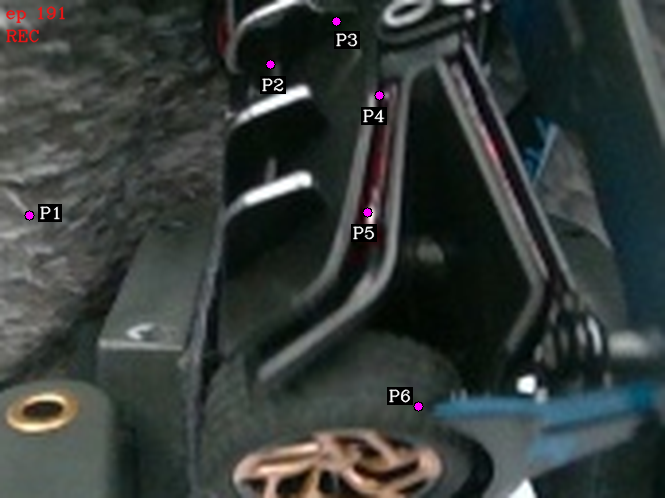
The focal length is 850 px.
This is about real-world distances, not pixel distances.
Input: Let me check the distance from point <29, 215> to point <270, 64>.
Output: Close to 0.057 m.
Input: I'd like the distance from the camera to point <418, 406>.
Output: Point <418, 406> sits about 0.071 m away.
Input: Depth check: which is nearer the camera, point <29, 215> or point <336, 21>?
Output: Point <336, 21> is nearer.
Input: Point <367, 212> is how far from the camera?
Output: Roughly 0.071 m from the viewpoint.
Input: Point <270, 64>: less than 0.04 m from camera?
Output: No
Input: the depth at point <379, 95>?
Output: Close to 0.072 m.
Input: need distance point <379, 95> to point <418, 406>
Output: It's about 0.026 m.
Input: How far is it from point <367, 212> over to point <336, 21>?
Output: About 0.017 m apart.
